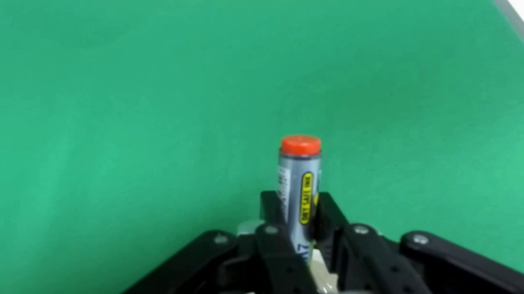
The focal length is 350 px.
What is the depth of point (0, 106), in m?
0.342
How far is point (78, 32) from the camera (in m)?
0.357
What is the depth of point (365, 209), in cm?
30.0
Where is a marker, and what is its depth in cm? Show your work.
Pixel: (300, 149)
Opposite edges: (278, 195), (317, 199)
Span in pixels = sqrt((317 - 278)^2 + (199 - 195)^2) = 39 px
Physical span: about 1.7 cm
Distance from the camera = focal length * physical span / span in pixels = 350 * 1.7 / 39 = 15.3 cm
